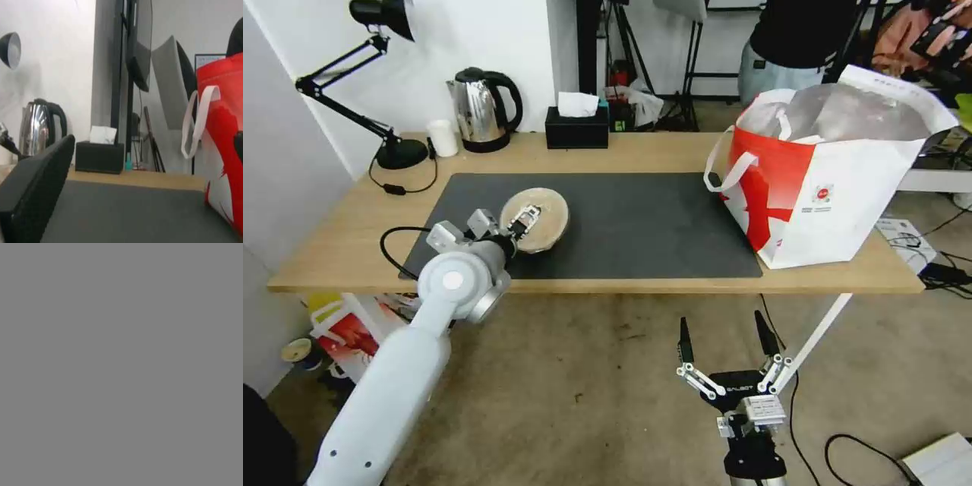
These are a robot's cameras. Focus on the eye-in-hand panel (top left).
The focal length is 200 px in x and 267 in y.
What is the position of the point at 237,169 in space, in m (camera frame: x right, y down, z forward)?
(0.218, 0.067, 0.354)

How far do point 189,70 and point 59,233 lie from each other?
1.754 metres

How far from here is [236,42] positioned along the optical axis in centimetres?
112.3

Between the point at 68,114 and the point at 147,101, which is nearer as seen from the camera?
the point at 68,114

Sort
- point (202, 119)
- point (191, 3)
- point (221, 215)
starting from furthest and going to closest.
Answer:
point (191, 3) → point (221, 215) → point (202, 119)

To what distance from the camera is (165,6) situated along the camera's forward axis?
3.195 meters

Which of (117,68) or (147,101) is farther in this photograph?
(147,101)

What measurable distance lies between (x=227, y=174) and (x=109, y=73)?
3.091ft

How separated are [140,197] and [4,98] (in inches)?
34.16

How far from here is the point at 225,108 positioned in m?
0.370

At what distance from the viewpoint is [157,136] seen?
3.194m

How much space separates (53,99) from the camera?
3.391 feet

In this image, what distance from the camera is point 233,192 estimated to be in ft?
1.208

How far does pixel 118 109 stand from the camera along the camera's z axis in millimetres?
1103

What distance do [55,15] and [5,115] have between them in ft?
1.536

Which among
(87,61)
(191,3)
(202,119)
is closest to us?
(202,119)

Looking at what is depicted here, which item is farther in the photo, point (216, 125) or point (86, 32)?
point (86, 32)

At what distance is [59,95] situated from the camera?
3.369ft

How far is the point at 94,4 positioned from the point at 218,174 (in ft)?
2.785

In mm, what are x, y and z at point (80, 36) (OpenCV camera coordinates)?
(-203, -319, 1005)

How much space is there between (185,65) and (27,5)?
1.341 m

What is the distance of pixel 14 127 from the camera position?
1077mm

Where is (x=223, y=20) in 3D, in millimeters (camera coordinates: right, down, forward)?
(1599, -1186, 2959)
